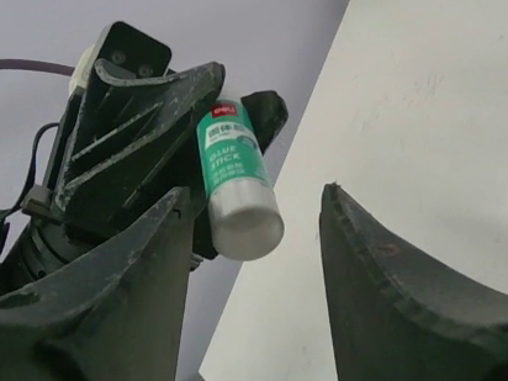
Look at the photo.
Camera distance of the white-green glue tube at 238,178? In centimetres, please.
~15.1cm
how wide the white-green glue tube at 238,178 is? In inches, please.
~0.7in
